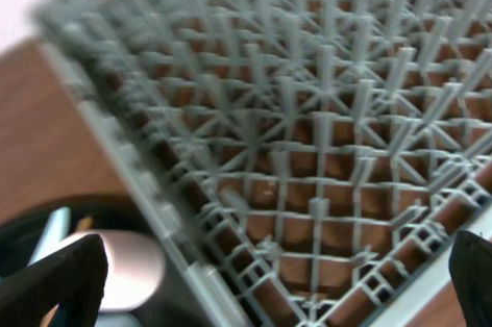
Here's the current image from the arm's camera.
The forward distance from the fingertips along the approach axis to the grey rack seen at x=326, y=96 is 12.0 inches.
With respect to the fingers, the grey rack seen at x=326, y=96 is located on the right.
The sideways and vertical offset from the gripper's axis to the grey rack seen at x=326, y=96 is 2.1 inches right and 1.9 inches down.
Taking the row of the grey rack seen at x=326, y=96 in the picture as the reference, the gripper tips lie below it.
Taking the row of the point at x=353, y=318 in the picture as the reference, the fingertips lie above it.
